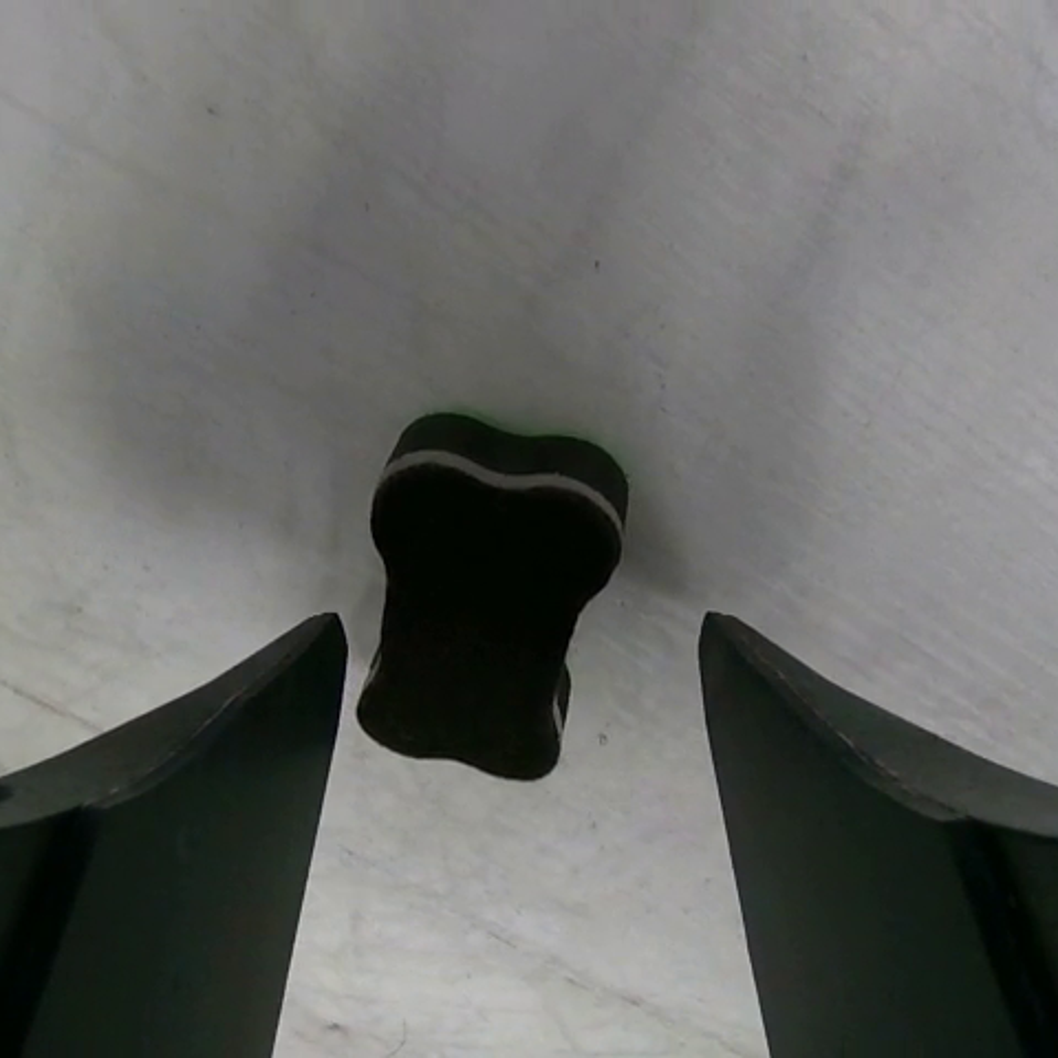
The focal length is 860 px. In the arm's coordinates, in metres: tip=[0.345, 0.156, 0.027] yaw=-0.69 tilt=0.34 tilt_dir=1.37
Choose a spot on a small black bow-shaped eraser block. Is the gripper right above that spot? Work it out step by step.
Small black bow-shaped eraser block: at (488, 596)
Going straight down, the gripper lands at: (511, 644)
Offset right in the picture ≈ -0.003 m
Offset up in the picture ≈ 0.010 m
Picture right, in the arm's axes = (cos(yaw), sin(yaw)) = (cos(-0.69), sin(-0.69)) = (0.771, -0.637)
Picture up, in the arm's axes = (-sin(yaw), cos(yaw)) = (0.637, 0.771)
Move = offset right · picture right + offset up · picture up = -0.003 · (0.771, -0.637) + 0.010 · (0.637, 0.771) = (0.004, 0.010) m
New position = tip + move = (0.345, 0.156) + (0.004, 0.010) = (0.349, 0.166) m
Distance to move = √(0.004² + 0.010²) = 0.011 m
Lined up (within 0.02 m)? 0.011 < 0.02, so yes
